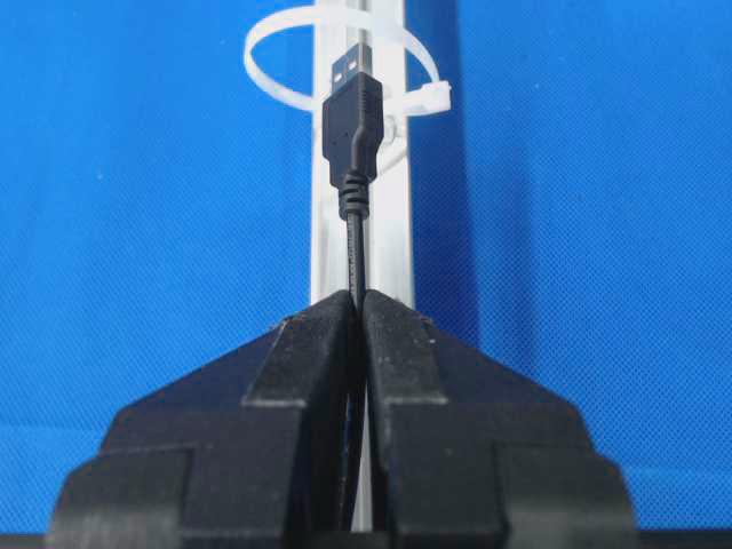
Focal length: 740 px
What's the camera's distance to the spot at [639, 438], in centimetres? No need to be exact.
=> 22 centimetres or so.
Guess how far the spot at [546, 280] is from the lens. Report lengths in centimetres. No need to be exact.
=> It's about 24 centimetres away.
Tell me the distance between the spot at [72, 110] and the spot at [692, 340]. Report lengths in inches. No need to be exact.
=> Around 9 inches, point to point.
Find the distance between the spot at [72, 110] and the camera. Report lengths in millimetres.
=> It's roughly 260 millimetres from the lens.
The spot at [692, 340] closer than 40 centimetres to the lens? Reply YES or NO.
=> YES.
